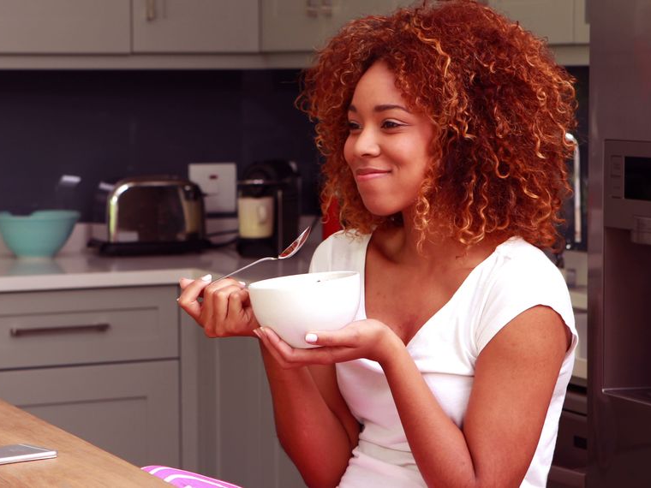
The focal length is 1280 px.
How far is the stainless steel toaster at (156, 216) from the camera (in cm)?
353.5
